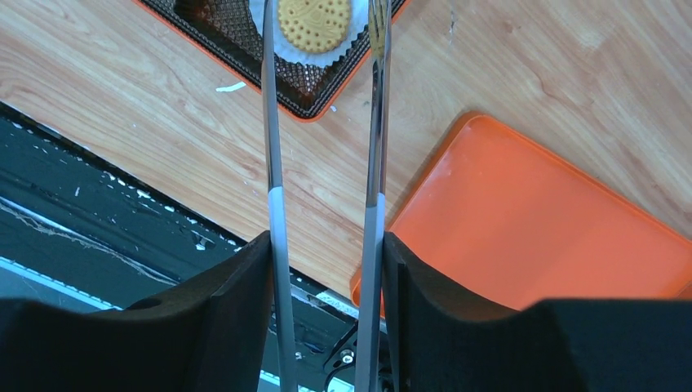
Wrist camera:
Setting something down next to the golden cookie seen at (314, 23) but not between the black rail seen at (123, 212) and the golden cookie seen at (314, 23), which side of the golden cookie seen at (314, 23) should it go, left or right?
right
Drawing a vertical divider line midway between the golden cookie seen at (314, 23) and the black rail seen at (123, 212), which side of it is the black rail seen at (123, 212) on, left or right?
left
